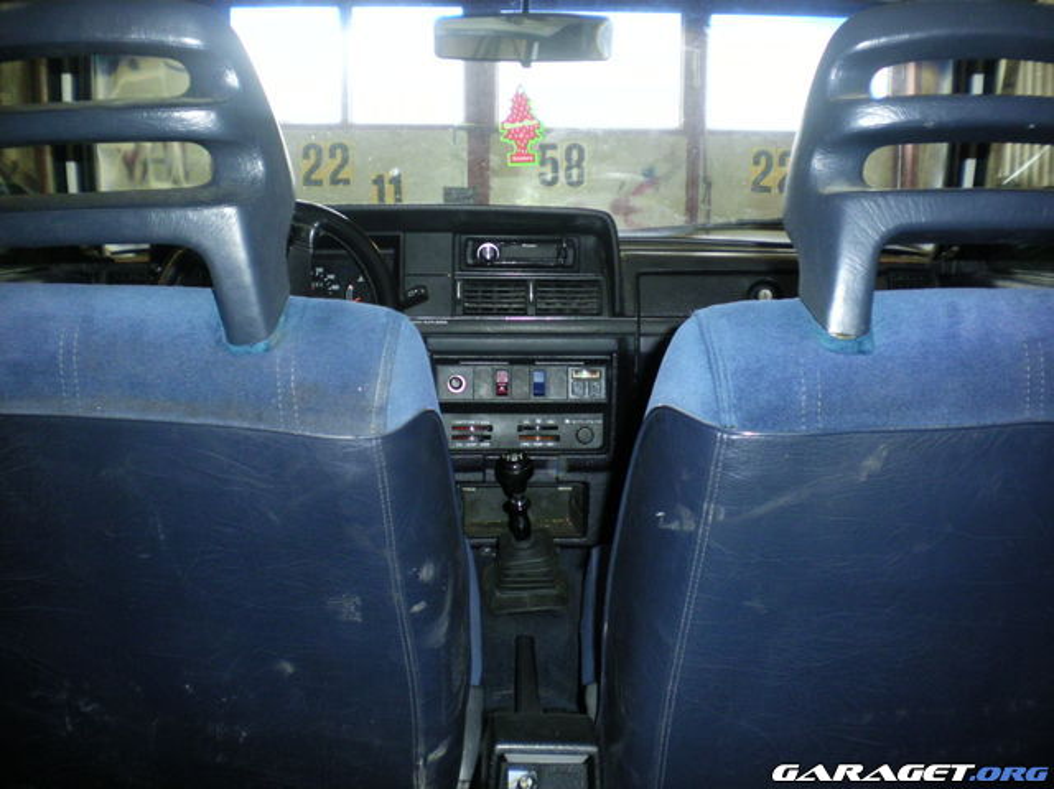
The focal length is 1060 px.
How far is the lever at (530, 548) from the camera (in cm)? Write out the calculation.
Opposite edges: (526, 454), (525, 612)
Real span ≈ 21.1 cm
Span in pixels = √((526 − 525)² + (612 − 454)²) = 158 px
Depth = focal length × real span ÷ span in pixels = 1060 × 21.1 ÷ 158 = 141.6 cm
